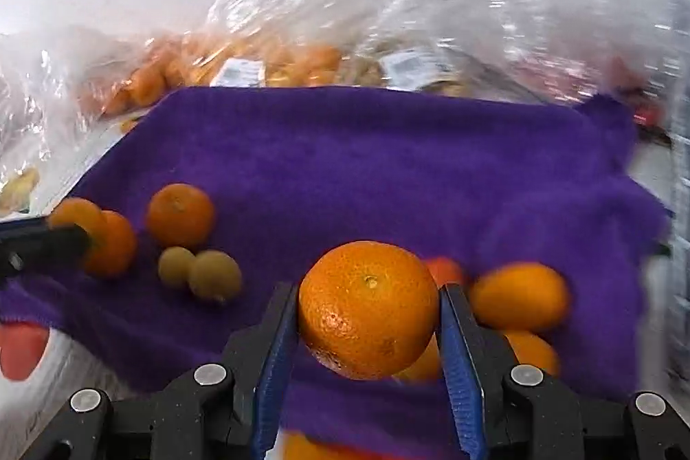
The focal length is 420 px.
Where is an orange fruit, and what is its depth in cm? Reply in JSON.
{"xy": [365, 297], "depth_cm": 10.1}
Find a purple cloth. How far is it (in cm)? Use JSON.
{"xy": [488, 185], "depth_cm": 25.2}
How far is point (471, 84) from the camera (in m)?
0.300
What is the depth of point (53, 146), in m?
0.347
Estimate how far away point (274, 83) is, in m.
0.343
